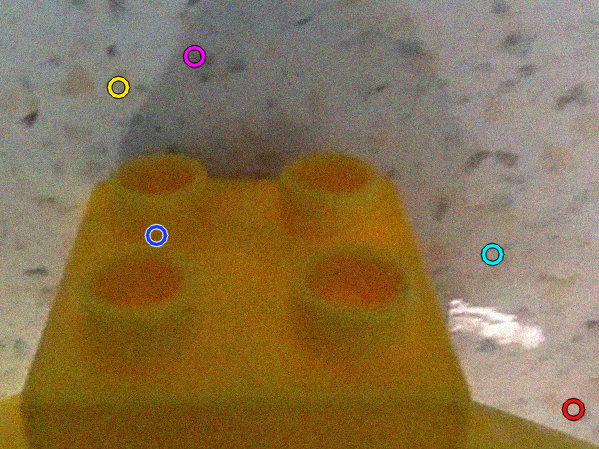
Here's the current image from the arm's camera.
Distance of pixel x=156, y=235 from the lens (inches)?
2.8 inches.
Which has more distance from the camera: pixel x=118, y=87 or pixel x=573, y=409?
Pixel x=573, y=409.
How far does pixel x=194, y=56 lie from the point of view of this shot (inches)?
2.9 inches.
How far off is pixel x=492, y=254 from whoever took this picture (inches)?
3.6 inches.
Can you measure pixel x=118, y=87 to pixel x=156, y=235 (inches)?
0.6 inches.
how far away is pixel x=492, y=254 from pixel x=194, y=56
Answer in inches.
1.7 inches.
